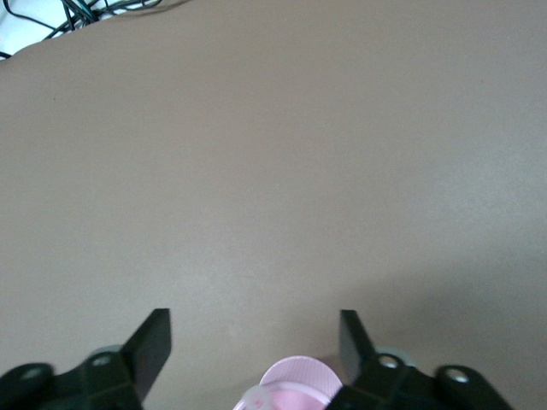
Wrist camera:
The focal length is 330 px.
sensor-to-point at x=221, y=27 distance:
40.0 centimeters
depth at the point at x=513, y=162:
31.6 centimeters
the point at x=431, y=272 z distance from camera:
30.7 centimeters
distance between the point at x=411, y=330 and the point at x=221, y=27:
39.4 centimeters
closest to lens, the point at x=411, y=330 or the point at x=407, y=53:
the point at x=411, y=330
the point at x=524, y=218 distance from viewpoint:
30.5 centimeters
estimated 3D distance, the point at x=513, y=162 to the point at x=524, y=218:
5.5 centimeters
